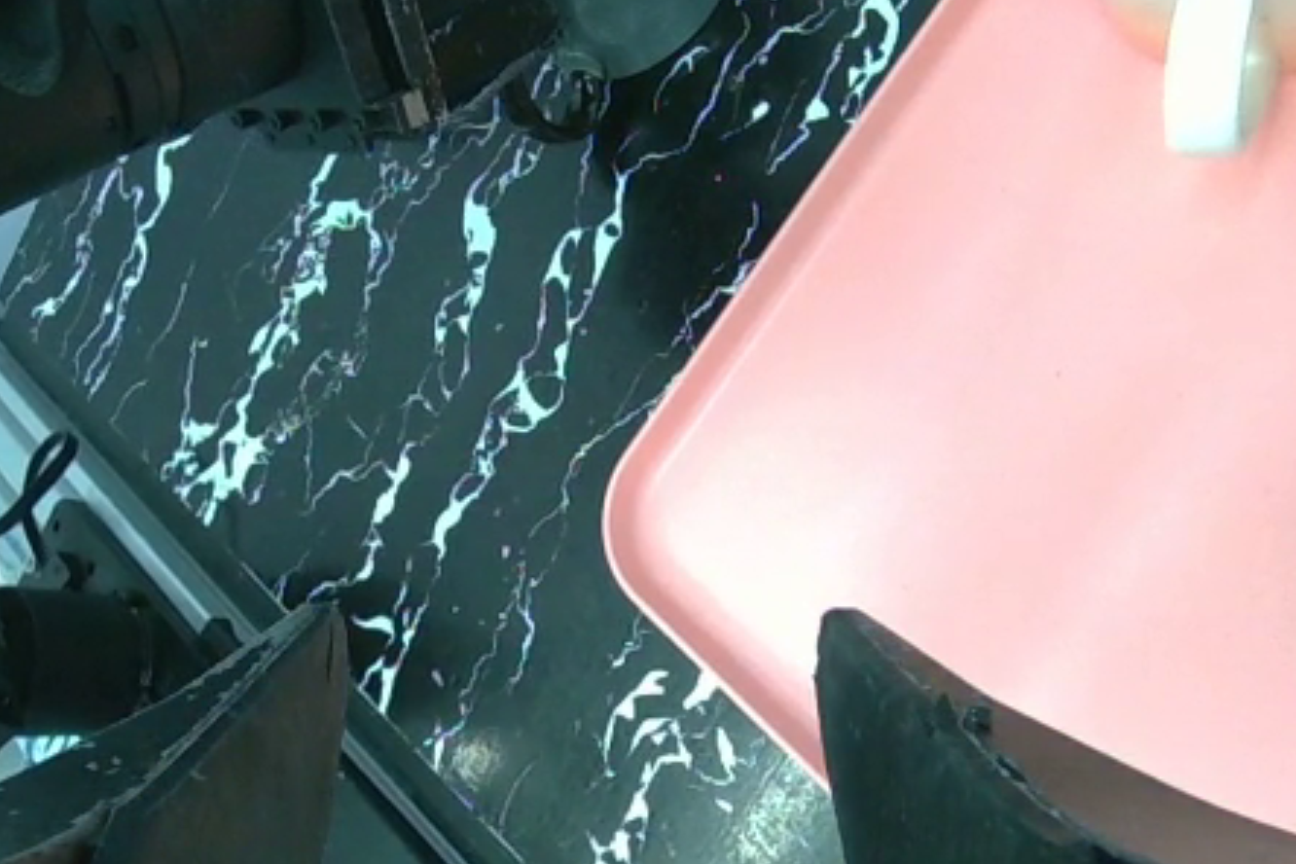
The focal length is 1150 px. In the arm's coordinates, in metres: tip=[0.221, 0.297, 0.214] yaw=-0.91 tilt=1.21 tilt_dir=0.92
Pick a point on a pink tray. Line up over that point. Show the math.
Pink tray: pixel (1142, 427)
Where the gripper would land: (1006, 707)
Gap right in the image ≈ 0.043 m
Gap up in the image ≈ 0.070 m
Image right, in the arm's axes = (cos(yaw), sin(yaw)) = (cos(-0.91), sin(-0.91)) = (0.614, -0.790)
Image up, in the arm's axes = (-sin(yaw), cos(yaw)) = (0.790, 0.614)
Move = gap right × image right + gap up × image up = 0.043 × (0.614, -0.790) + 0.070 × (0.790, 0.614) = (0.082, 0.009) m
Target = tip + move = (0.221, 0.297) + (0.082, 0.009) = (0.303, 0.306) m
Distance to move = √(0.082² + 0.009²) = 0.082 m
Lined up already (within 0.02 m)? 0.082 ≥ 0.02, so no
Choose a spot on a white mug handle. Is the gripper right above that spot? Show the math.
White mug handle: pixel (1218, 65)
Where the gripper would land: (1006, 707)
Gap right in the image ≈ 0.078 m
Gap up in the image ≈ 0.119 m
Image right, in the arm's axes = (cos(yaw), sin(yaw)) = (cos(-0.91), sin(-0.91)) = (0.614, -0.790)
Image up, in the arm's axes = (-sin(yaw), cos(yaw)) = (0.790, 0.614)
Move = gap right × image right + gap up × image up = 0.078 × (0.614, -0.790) + 0.119 × (0.790, 0.614) = (0.142, 0.011) m
Target = tip + move = (0.221, 0.297) + (0.142, 0.011) = (0.363, 0.308) m
Distance to move = √(0.142² + 0.011²) = 0.142 m
Lined up (within 0.02 m)? 0.142 ≥ 0.02, so no
